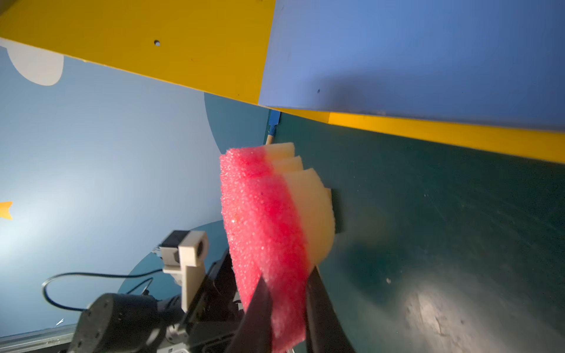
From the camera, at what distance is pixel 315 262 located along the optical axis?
3.59 inches

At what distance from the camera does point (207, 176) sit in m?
0.676

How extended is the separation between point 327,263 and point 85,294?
0.779 m

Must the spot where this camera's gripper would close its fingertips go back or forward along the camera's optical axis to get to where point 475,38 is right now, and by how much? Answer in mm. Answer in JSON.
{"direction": "back", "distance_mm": 20}

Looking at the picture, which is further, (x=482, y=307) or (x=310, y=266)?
(x=482, y=307)

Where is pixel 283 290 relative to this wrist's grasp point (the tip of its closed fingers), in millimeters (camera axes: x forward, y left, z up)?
(-12, -1, 0)

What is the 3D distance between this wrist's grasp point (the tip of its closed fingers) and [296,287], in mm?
12

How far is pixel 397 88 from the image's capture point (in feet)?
0.331

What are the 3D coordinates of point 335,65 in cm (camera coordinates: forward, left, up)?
(14.6, -3.7, 6.6)

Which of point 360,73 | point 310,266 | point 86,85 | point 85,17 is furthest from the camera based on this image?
point 86,85

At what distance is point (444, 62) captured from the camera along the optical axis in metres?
0.083

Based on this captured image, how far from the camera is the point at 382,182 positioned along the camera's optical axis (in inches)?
10.19

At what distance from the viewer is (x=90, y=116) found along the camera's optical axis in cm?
51.2

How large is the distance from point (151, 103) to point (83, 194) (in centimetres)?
30.1

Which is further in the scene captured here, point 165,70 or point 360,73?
point 165,70

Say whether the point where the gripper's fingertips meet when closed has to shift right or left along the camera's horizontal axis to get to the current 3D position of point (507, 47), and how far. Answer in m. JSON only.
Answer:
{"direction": "right", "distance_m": 0.077}

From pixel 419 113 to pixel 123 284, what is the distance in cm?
91.1

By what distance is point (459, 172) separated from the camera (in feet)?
0.614

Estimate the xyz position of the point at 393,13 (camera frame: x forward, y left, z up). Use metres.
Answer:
(0.107, -0.059, 0.074)

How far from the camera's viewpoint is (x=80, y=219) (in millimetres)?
561

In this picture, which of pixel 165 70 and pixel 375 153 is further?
pixel 375 153

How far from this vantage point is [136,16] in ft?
0.679

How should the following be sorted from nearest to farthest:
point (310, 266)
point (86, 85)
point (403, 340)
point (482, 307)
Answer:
1. point (310, 266)
2. point (482, 307)
3. point (403, 340)
4. point (86, 85)

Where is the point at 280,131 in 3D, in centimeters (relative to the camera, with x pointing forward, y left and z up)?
(55.0, 1.1, 7.7)

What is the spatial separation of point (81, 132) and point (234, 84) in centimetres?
52.2

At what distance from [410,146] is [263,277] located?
0.732 ft

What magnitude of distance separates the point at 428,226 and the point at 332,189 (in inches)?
6.03
